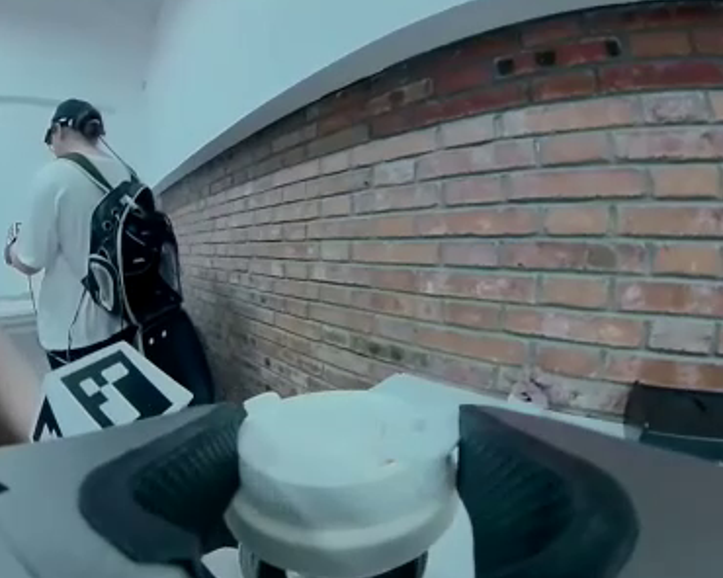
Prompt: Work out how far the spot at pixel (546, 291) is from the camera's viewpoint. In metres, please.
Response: 0.450 metres

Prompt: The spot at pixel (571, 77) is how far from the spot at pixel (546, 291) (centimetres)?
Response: 36.3 centimetres

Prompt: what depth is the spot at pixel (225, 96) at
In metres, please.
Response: 0.782 metres

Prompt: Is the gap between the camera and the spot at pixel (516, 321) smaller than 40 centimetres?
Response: No

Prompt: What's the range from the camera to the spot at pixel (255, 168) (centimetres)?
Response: 95.3 centimetres

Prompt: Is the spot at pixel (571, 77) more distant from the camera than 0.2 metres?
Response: Yes

